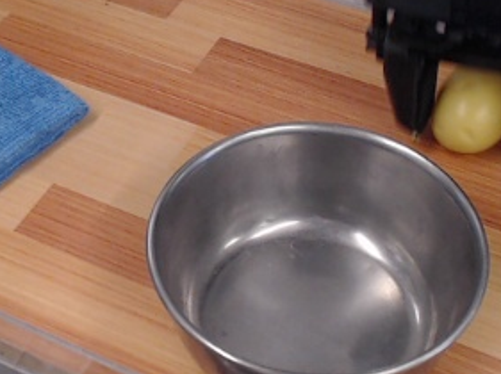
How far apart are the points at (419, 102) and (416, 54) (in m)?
0.027
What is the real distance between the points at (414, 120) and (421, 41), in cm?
3.9
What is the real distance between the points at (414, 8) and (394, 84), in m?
0.037
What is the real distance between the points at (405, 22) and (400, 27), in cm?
0.3
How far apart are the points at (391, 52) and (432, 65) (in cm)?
3.1
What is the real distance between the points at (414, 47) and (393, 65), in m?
0.012
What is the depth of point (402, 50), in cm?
44.2
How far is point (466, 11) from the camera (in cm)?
41.8
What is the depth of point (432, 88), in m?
0.478
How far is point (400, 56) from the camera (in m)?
0.444
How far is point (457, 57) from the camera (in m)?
0.444
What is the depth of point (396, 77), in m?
0.453
